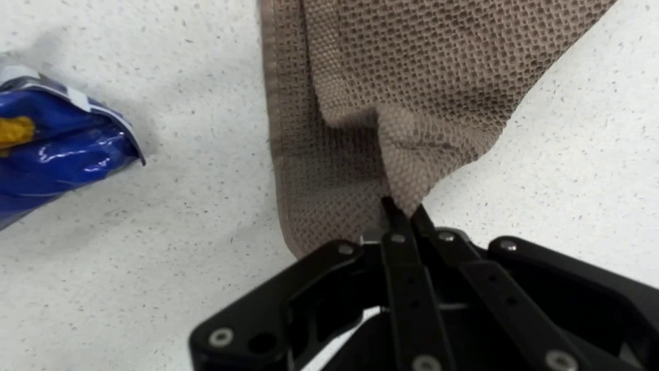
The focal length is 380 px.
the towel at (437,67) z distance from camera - 19.4 centimeters
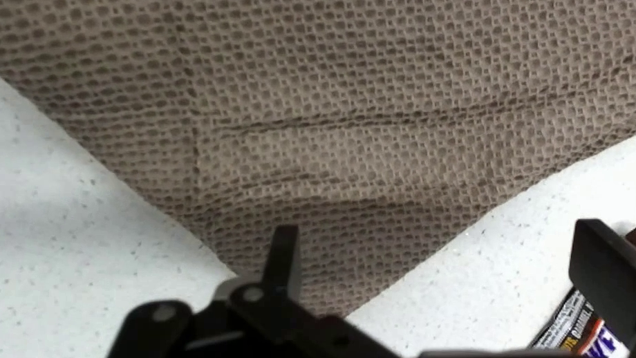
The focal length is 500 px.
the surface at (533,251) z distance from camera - 28.1 centimeters
